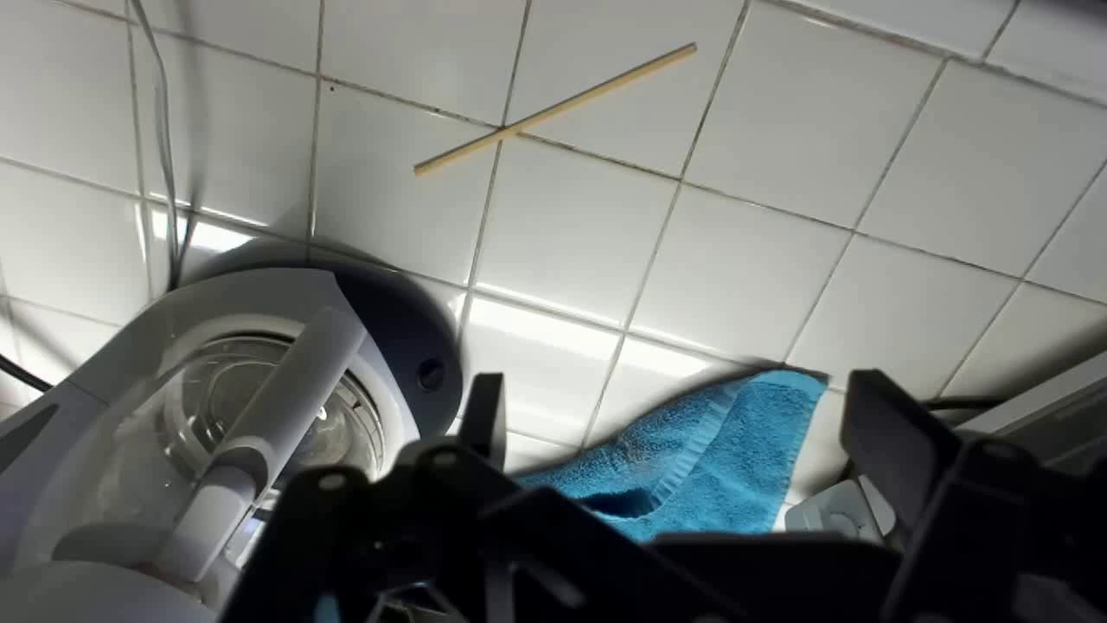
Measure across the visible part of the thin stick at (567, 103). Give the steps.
Real size: about 17.7 cm
Opposite edges: (414, 172), (696, 47)
Apparent size = sqrt((696 - 414)^2 + (172 - 47)^2) = 308 px
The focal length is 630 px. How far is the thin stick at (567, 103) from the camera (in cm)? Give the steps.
Distance from the camera = focal length * real size / apparent size = 630 * 17.7 / 308 = 36.2 cm
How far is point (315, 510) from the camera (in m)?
0.100
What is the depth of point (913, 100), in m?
0.338
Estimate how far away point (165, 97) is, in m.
0.385
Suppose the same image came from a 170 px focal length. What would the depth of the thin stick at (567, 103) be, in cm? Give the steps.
Distance from the camera = focal length * real size / apparent size = 170 * 17.7 / 308 = 9.8 cm
